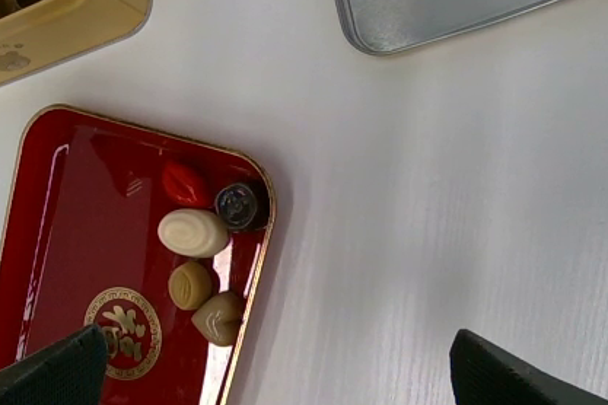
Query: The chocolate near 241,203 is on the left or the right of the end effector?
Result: left
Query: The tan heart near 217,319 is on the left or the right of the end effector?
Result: left
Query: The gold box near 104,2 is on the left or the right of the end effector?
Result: left
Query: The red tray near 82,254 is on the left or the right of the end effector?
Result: left
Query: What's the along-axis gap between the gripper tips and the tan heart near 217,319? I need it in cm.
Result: 9.2 cm
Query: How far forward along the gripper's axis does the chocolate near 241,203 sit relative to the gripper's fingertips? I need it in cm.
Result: 12.9 cm
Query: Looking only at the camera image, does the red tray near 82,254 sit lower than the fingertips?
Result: no
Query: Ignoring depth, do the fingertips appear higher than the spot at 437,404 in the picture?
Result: yes
